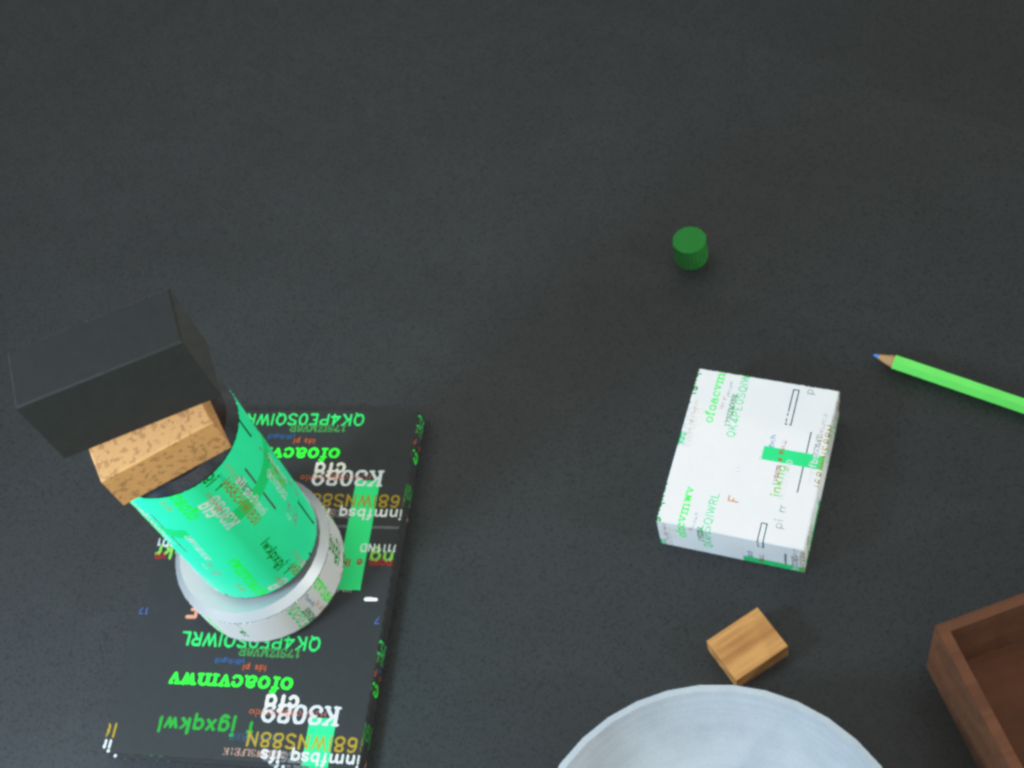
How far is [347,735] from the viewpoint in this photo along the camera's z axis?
26.39 inches

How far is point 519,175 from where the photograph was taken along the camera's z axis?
85.6cm

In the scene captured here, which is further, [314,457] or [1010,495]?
[314,457]

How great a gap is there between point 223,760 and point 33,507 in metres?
0.215

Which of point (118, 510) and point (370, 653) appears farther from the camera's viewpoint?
point (118, 510)

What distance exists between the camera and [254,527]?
629 mm

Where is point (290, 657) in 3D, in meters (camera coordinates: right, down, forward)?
(-0.116, 0.143, 0.699)

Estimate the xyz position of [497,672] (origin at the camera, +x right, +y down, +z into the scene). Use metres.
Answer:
(-0.007, 0.148, 0.683)

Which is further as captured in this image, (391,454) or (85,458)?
(85,458)

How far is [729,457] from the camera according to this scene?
69.0 cm

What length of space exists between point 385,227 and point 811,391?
30.2cm

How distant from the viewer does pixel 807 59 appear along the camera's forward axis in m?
0.862

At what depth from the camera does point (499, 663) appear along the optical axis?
685 mm

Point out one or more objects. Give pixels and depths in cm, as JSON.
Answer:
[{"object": "box", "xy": [750, 469], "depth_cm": 68.4}, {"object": "book", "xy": [304, 671], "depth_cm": 69.3}]

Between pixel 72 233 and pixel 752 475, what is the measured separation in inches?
19.66

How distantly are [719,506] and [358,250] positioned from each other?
30.4 cm

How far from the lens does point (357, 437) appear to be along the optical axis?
2.503 ft

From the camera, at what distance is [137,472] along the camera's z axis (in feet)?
1.856
